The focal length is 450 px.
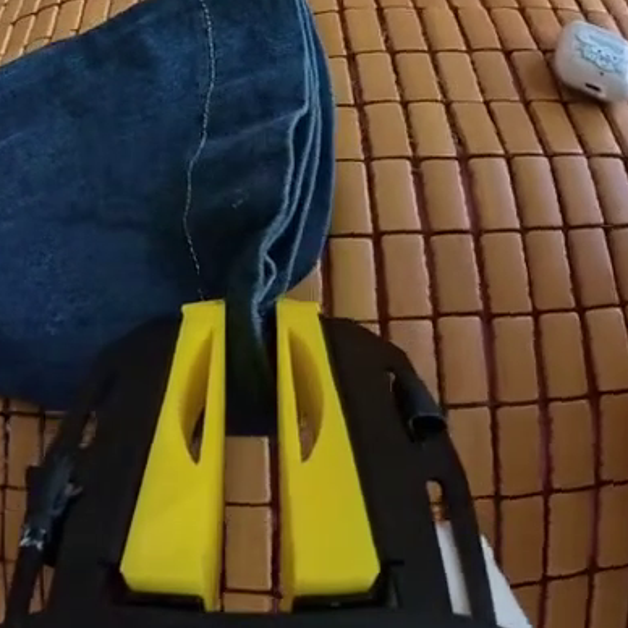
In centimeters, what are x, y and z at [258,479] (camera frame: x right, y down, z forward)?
(-2.2, 6.7, 17.6)

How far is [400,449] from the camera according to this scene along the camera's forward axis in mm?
79

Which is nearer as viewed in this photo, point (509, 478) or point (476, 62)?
point (509, 478)

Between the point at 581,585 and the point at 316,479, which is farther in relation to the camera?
the point at 581,585

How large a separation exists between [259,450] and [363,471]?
11.2 cm

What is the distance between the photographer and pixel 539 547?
16.1 cm

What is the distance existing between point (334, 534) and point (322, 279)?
0.453 ft

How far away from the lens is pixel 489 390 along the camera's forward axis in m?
0.178

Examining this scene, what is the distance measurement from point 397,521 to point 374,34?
0.814ft

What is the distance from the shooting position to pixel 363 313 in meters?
0.189

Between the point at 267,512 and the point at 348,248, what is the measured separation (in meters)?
0.116

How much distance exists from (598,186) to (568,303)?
6.4 cm

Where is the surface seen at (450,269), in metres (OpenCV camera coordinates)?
(0.059, -0.019, 0.191)

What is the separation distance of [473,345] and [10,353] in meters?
0.213

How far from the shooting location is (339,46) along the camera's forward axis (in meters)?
0.227

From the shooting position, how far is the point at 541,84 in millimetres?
212

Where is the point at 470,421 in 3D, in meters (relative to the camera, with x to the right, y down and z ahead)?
(0.063, 0.043, 0.176)

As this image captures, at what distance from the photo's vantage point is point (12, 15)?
27.0 cm

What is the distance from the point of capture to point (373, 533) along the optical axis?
66mm

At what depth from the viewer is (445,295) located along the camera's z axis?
0.188 m

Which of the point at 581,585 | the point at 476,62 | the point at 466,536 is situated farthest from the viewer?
the point at 476,62

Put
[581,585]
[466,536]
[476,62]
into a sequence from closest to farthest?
[466,536] → [581,585] → [476,62]

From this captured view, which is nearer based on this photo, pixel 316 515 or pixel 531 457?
pixel 316 515
